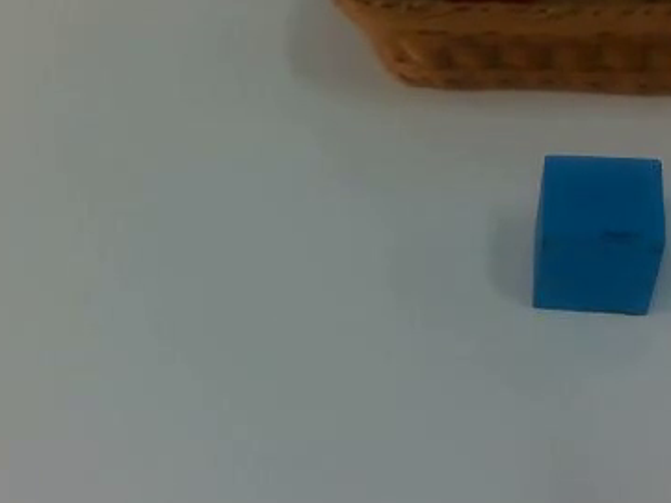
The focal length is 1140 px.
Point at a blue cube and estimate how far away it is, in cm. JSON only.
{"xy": [601, 212], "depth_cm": 47.3}
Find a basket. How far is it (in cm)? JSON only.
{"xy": [605, 26], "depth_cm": 53.3}
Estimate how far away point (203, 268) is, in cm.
53.6
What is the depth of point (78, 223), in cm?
56.2
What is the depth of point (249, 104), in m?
0.611
